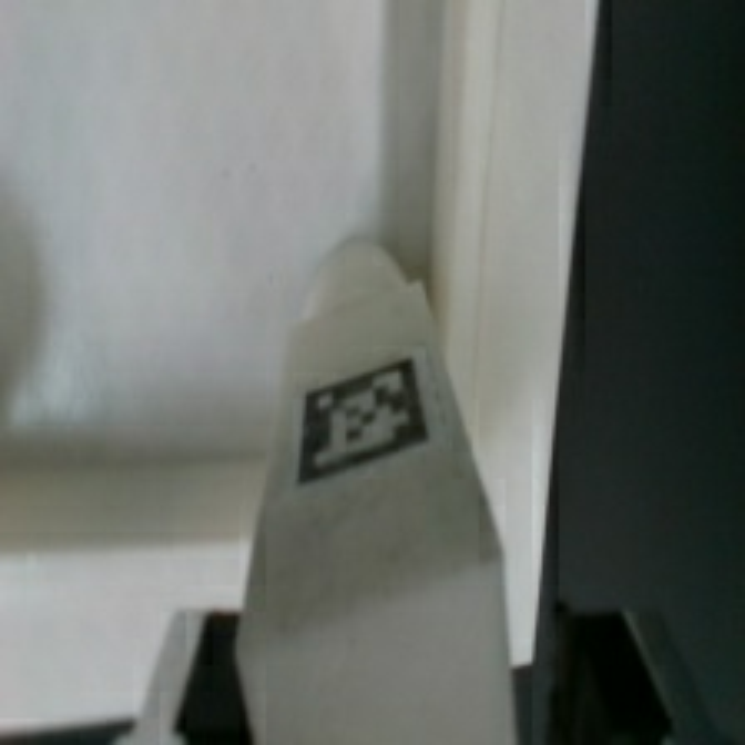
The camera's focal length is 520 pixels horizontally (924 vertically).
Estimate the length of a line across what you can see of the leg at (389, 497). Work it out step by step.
True span ≈ 2.9 cm
Edge pixels: (263, 507), (479, 491)
Span in the image = √((479 - 263)² + (507 - 491)²) = 217 px
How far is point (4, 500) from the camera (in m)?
0.132
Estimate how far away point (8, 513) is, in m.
0.130
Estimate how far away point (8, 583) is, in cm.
12.6
